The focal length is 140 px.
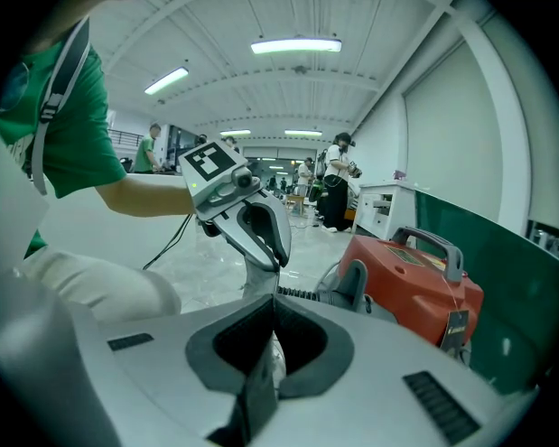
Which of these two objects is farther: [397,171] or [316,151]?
[316,151]

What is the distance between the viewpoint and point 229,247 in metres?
1.098

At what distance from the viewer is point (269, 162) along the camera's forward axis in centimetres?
512.4

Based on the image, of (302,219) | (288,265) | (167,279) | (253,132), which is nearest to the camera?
(167,279)

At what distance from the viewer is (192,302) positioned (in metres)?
0.488

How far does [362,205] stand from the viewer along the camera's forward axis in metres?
1.883

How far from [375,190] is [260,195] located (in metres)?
1.852

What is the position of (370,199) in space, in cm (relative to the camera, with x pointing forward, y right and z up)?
(163.1, 120.8, 33.3)

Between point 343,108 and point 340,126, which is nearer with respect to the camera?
point 343,108

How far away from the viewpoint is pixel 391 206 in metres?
1.183

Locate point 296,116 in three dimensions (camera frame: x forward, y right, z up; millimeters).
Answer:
(3501, 515, 3186)

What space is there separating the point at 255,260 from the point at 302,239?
1.381 metres

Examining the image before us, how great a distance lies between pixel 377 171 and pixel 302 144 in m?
3.403

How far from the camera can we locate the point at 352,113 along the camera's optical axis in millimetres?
2865

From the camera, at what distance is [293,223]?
7.283ft

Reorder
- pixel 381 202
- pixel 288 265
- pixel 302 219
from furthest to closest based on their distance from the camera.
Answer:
pixel 302 219, pixel 381 202, pixel 288 265

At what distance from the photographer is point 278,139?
191.84 inches

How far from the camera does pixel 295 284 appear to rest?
2.402 ft

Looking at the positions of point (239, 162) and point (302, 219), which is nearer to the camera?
point (239, 162)

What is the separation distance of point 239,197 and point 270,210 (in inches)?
1.91

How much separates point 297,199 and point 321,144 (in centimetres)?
327.8

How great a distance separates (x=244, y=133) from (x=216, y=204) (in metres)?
5.578

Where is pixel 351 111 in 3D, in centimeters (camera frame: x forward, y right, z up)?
(280.7, 187.8, 293.1)
